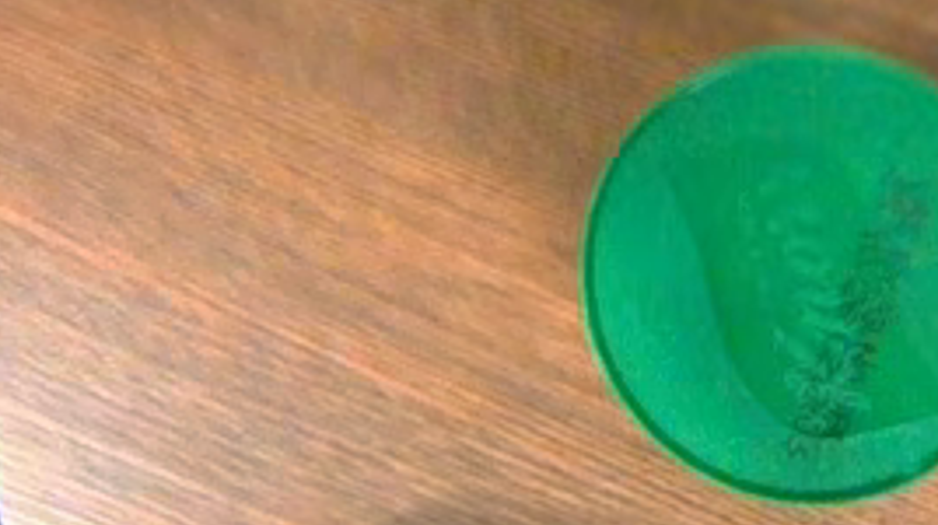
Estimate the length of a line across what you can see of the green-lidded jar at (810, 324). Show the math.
True size ≈ 6.4 cm
Opposite edges: (810, 47), (810, 502)
Size in pixels = 502 - 47 = 455 px
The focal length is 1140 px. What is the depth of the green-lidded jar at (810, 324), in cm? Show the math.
Depth = focal length · true size / size in pixels = 1140 · 6.4 / 455 = 16.0 cm
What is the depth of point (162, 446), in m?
0.240
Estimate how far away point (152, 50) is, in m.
0.255
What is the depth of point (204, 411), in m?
0.241
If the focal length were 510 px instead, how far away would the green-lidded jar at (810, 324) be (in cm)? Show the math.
Depth = focal length · true size / size in pixels = 510 · 6.4 / 455 = 7.2 cm
